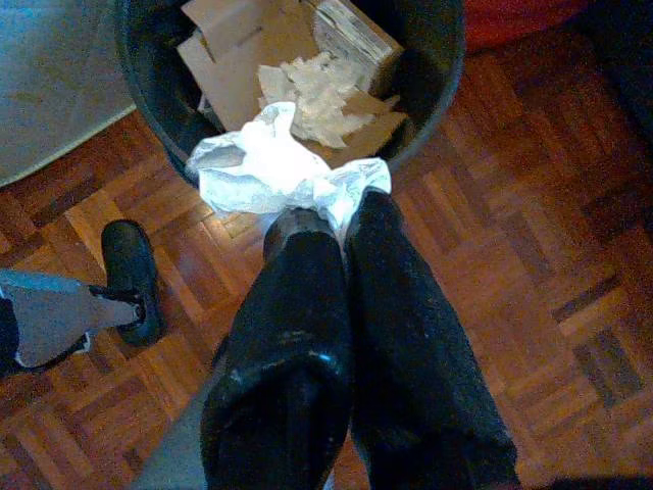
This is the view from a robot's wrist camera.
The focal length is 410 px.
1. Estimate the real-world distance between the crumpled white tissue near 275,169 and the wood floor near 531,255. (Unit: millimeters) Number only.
666
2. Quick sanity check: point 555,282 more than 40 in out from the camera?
no
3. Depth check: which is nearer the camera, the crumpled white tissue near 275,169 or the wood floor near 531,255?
crumpled white tissue
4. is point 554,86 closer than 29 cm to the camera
no
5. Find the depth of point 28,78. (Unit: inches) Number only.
16.5
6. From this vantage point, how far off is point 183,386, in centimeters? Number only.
65.0
